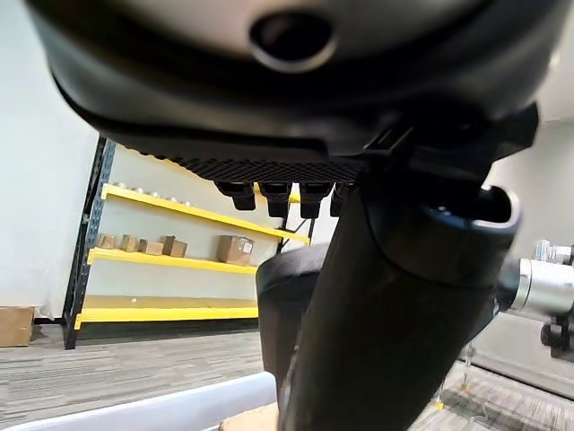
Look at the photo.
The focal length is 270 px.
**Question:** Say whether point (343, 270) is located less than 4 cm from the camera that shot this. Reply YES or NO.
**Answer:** NO

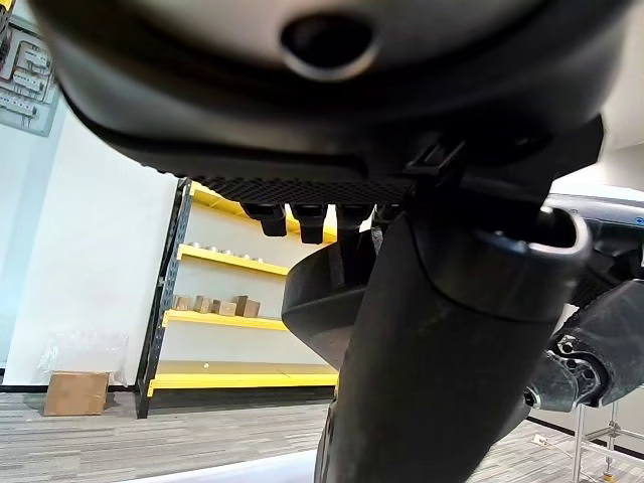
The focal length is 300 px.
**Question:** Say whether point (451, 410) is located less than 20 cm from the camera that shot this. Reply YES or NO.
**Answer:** YES

